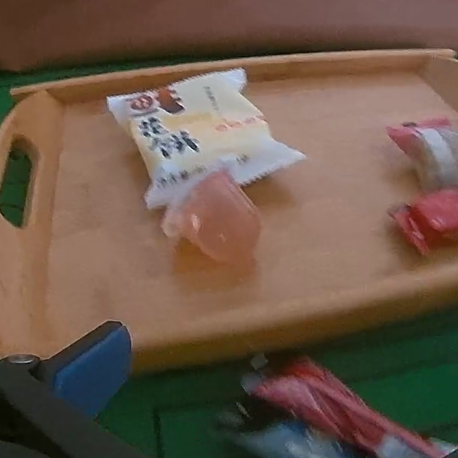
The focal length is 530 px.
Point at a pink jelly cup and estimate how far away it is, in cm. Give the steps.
Pixel: (217, 224)
Opposite edges: (199, 250), (251, 203)
Size in pixels = sqrt((251 - 199)^2 + (250 - 203)^2) = 70 px
Actual size ≈ 3.4 cm
Depth = focal length * actual size / size in pixels = 530 * 3.4 / 70 = 25.7 cm
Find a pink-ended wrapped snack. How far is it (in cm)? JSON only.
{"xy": [433, 157], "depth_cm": 30.2}
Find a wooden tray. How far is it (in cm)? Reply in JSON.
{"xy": [302, 325], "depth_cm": 21.6}
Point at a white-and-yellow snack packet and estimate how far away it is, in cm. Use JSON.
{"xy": [197, 136], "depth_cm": 29.5}
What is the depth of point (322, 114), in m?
0.377
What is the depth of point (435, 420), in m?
0.205
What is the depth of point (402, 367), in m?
0.226
